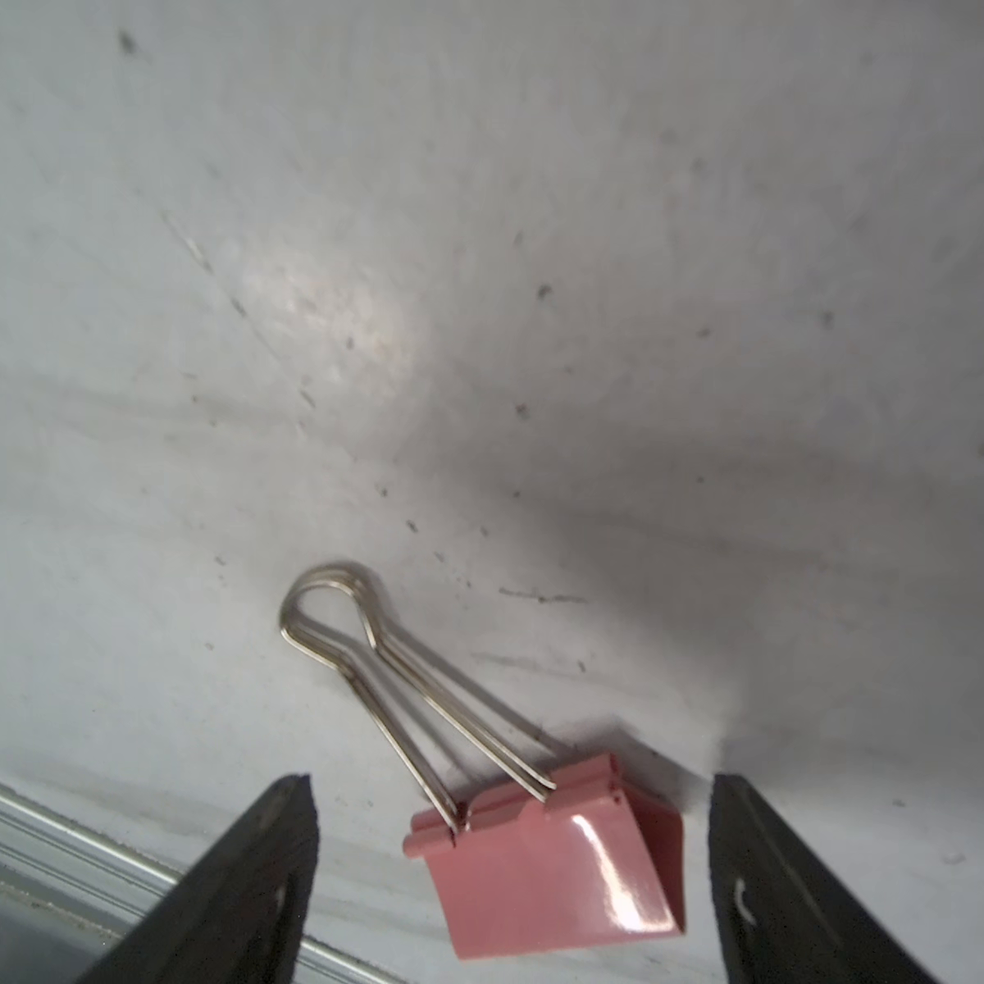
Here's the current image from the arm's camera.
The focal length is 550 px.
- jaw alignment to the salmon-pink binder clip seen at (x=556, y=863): Right by 1 cm / down by 2 cm.
